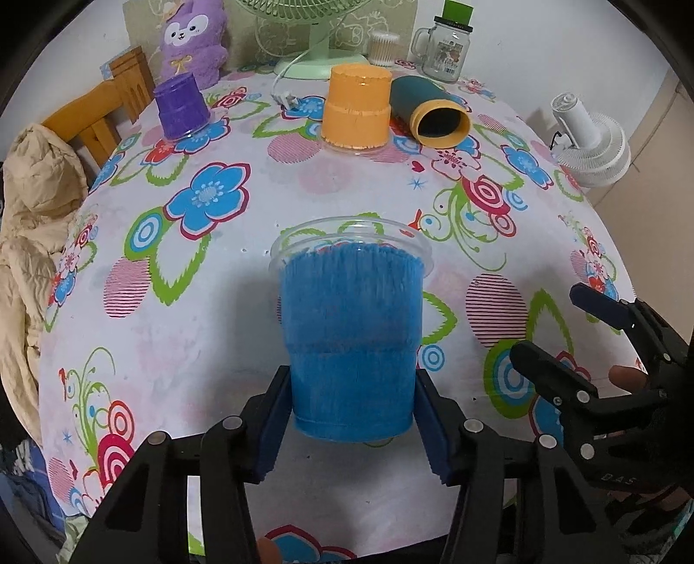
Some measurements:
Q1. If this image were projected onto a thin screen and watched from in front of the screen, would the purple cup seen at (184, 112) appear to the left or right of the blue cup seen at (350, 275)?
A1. Left.

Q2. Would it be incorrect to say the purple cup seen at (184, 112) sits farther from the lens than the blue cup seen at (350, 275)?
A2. No.

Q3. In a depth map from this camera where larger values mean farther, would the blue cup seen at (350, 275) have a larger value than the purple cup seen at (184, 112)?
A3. No.

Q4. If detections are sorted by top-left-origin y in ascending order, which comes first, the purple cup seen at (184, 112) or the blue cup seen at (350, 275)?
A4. The purple cup.

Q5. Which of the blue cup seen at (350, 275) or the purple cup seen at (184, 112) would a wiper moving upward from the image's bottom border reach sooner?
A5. The blue cup.

